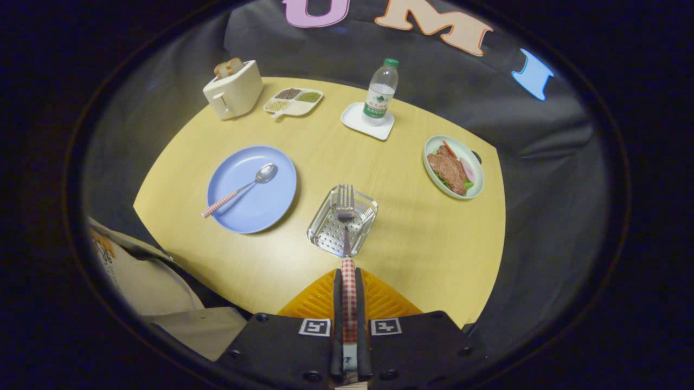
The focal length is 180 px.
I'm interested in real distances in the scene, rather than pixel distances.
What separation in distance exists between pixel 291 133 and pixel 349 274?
415mm

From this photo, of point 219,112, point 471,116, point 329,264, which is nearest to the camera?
point 329,264

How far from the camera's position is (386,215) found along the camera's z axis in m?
0.36

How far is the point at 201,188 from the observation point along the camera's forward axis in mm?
331

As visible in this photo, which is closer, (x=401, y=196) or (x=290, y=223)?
(x=290, y=223)

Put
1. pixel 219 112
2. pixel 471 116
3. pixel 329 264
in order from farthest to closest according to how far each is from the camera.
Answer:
pixel 471 116
pixel 219 112
pixel 329 264

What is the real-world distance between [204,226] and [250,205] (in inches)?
5.71

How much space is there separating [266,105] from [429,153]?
503 mm

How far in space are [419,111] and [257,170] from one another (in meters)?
0.54

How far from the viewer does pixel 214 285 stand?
10.38 inches

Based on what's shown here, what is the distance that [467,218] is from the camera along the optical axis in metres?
0.38

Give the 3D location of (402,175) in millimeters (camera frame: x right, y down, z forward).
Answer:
(120, -72, 400)

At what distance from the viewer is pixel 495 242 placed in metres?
0.37

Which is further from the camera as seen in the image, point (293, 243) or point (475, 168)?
point (475, 168)

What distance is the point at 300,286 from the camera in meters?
0.30

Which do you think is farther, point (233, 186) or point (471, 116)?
point (471, 116)

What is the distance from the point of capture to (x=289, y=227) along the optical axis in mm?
332

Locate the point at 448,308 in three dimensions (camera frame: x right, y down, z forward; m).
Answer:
(0.235, 0.294, 0.301)

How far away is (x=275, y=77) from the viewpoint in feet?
1.68

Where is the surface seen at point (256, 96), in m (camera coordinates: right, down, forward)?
(-0.309, -0.398, 0.422)

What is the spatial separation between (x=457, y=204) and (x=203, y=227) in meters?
0.62

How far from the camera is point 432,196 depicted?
0.39 metres

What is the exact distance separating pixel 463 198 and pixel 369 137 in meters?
0.30
